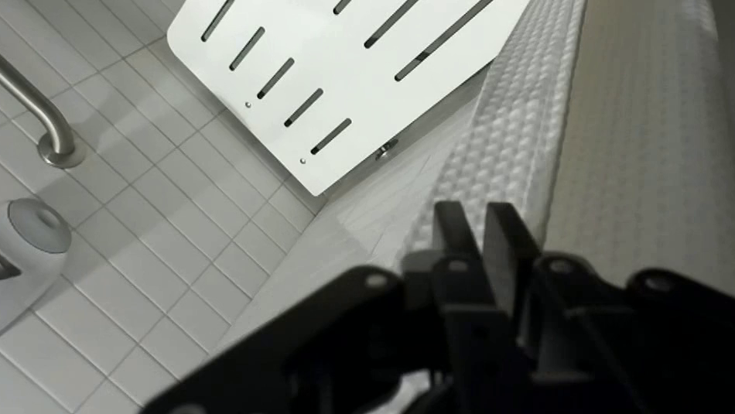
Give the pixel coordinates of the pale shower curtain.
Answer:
[651, 133]

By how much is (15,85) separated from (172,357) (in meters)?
0.570

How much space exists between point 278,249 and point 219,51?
469mm

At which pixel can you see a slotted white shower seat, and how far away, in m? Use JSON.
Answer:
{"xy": [333, 63], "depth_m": 1.173}

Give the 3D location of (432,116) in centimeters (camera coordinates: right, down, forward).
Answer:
(13.5, -19.0, 117.9)

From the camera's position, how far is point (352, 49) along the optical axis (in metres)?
1.138

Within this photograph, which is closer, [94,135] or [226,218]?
[94,135]

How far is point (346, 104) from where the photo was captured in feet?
4.005

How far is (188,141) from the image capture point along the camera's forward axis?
128.6 centimetres

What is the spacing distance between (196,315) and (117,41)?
65.2cm

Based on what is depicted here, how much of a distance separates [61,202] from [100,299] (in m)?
0.194

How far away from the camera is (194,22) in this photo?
1.251 m

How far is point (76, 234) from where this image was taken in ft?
3.379

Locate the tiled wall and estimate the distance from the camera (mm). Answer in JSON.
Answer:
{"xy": [117, 272], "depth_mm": 1045}

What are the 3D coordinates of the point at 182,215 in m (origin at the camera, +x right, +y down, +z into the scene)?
(-0.385, 0.017, 1.186)

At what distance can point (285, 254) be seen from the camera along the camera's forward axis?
131.5cm

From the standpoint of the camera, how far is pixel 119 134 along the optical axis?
1178 millimetres

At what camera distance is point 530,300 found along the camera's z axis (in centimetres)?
13.0

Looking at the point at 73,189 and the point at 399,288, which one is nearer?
the point at 399,288

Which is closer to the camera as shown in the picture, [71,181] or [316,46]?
[71,181]
